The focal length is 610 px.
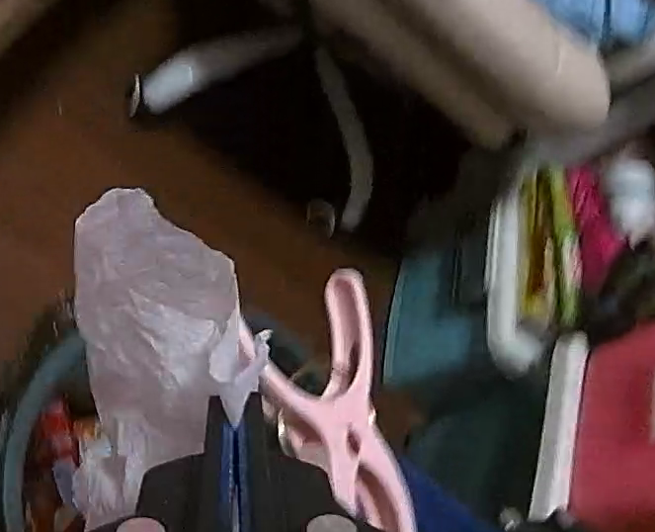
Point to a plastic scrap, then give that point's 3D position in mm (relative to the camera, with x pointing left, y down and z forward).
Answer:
(154,329), at (36, 14, 124)

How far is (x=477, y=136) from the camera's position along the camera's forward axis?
2.269 ft

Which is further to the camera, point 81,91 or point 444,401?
point 444,401

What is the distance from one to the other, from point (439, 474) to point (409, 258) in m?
0.38

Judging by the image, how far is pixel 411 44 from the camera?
596 millimetres

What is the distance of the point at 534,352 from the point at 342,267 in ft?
1.18

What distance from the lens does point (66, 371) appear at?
12.95 inches

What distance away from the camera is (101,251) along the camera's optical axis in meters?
0.13

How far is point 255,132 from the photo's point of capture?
94.6 cm

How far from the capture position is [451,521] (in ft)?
0.50

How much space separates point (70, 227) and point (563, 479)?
0.64 metres

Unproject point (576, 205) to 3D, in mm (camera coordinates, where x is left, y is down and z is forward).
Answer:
(-361, -85, 825)

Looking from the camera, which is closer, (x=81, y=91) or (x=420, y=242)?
(x=81, y=91)

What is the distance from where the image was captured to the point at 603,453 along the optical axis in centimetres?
58.1

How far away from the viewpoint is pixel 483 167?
1005 mm

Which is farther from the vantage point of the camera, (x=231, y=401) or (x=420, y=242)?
(x=420, y=242)

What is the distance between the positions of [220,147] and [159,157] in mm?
111

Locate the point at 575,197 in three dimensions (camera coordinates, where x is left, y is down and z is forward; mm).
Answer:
(-363, -97, 830)
